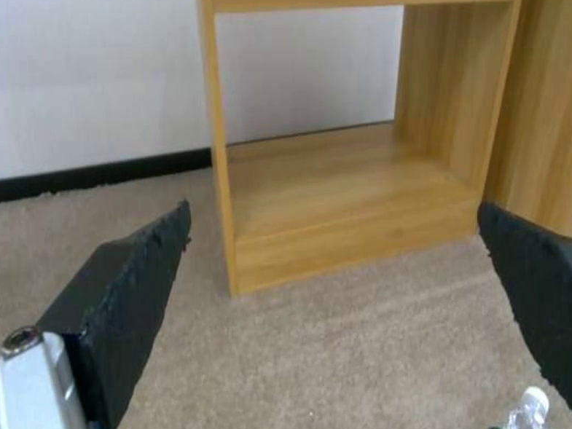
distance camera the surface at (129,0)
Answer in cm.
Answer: Approximately 91.4 centimetres.
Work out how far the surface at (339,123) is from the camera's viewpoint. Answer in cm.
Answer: Approximately 114.6 centimetres.
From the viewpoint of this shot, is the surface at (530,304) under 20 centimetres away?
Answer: Yes.
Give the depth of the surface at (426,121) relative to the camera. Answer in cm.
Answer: Approximately 88.5 centimetres.
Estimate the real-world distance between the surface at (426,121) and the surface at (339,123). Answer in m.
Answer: Approximately 0.322 metres.
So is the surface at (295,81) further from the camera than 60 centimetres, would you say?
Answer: Yes.
